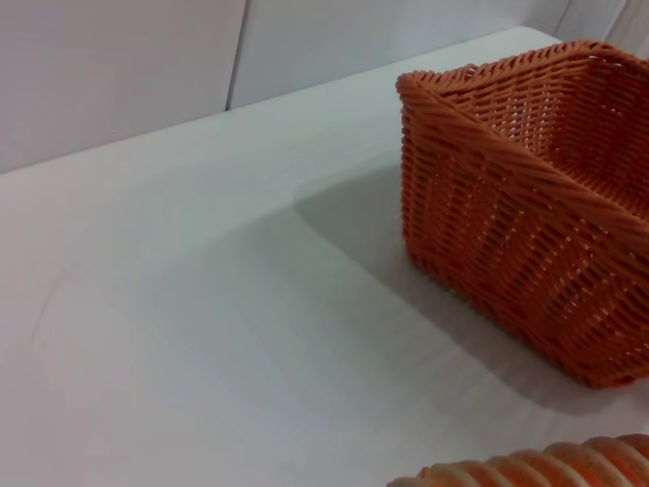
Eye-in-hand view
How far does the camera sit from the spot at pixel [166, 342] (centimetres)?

29.9

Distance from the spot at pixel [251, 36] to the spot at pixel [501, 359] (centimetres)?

28.3

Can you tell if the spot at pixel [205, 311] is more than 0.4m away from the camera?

no

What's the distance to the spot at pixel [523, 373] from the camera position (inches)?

13.7

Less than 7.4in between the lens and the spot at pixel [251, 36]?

no

